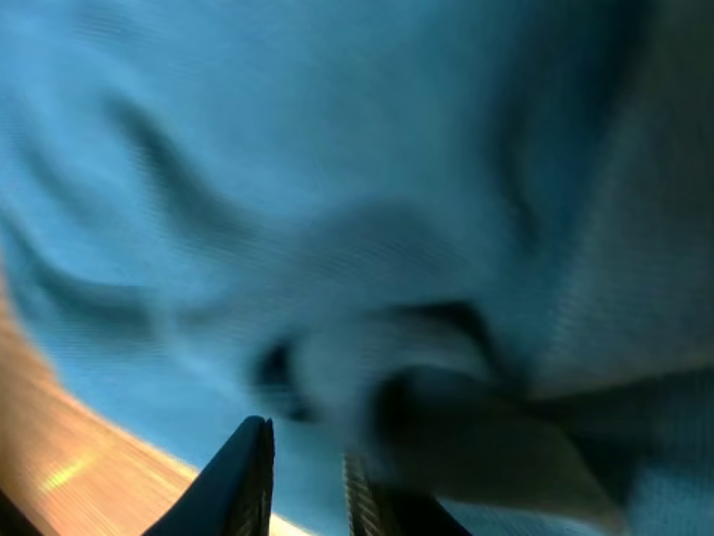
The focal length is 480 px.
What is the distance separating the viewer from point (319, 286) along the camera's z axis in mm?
137

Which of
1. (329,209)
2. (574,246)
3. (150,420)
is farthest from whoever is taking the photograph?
(150,420)

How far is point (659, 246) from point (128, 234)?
160 millimetres

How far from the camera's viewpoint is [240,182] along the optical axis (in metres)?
0.141

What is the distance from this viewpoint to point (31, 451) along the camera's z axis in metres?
0.286

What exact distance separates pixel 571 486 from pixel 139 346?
0.514 feet

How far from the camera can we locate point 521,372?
11.8 cm

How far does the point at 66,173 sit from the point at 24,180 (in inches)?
1.32

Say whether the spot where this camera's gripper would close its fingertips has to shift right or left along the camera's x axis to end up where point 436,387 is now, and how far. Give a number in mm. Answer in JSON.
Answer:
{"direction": "right", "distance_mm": 30}

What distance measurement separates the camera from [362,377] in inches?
5.25

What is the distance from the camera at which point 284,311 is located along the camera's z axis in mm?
144

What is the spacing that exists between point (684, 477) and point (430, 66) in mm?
100

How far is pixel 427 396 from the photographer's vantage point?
0.125 meters

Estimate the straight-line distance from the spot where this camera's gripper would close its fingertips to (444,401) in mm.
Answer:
43

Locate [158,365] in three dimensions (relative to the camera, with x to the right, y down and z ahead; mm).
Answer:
(-79, 39, 184)

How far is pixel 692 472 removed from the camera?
0.341 feet

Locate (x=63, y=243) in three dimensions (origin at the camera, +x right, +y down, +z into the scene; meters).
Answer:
(-0.127, -0.011, 0.196)

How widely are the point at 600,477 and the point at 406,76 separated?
9.9cm

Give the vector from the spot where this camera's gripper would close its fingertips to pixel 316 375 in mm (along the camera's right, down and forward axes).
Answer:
(-2, -3, 48)

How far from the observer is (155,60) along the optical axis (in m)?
0.142

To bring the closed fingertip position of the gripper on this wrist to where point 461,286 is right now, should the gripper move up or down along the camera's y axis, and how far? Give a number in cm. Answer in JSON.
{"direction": "up", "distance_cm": 3.0}

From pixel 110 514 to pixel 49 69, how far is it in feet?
0.749

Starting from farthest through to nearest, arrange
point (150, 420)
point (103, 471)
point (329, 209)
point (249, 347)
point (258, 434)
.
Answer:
point (103, 471)
point (150, 420)
point (249, 347)
point (329, 209)
point (258, 434)

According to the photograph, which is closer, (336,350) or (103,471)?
(336,350)

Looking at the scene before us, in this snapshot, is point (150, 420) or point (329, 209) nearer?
point (329, 209)

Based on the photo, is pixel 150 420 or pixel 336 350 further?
pixel 150 420

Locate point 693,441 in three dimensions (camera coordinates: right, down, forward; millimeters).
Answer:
(67, 35, 103)
